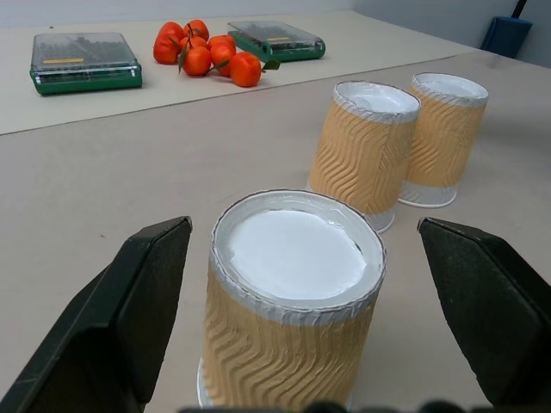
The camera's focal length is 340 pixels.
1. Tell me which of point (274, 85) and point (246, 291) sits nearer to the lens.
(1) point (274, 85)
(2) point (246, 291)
(2) point (246, 291)
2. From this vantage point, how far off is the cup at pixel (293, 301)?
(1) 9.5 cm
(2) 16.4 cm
(1) 9.5 cm
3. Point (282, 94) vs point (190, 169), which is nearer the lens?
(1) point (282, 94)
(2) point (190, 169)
(2) point (190, 169)
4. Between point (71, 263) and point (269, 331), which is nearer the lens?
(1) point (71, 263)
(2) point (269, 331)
(2) point (269, 331)
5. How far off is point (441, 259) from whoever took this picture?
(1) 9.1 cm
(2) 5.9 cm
(1) 9.1 cm
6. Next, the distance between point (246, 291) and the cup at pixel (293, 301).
1.3 cm.
